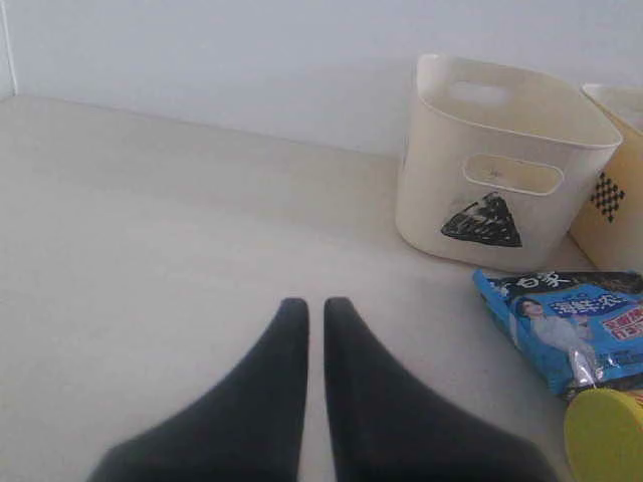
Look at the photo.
> What's the distance from my viewpoint to the surface at (465,174)? Roughly is fine. Spell it out.
forty-two centimetres
> Next: the blue packet located at (573,325) or the surface at (408,263), which is closer to the camera?
the blue packet located at (573,325)
> Along the optical axis, what's the offset from the surface at (498,418) to the surface at (87,156)? Roughly is fine. Spell it out.
twenty-four centimetres
> what's the real distance the surface at (87,156) to the blue packet located at (573,325)
Roughly is fine. Spell it out.
fifty-one centimetres
> Is the surface at (372,389) nearer to the camera than the surface at (416,368), or the other way round?
the surface at (372,389)
> Need depth of the surface at (457,304) from the camera. Roughly is fine. Spell it out.
forty-two centimetres
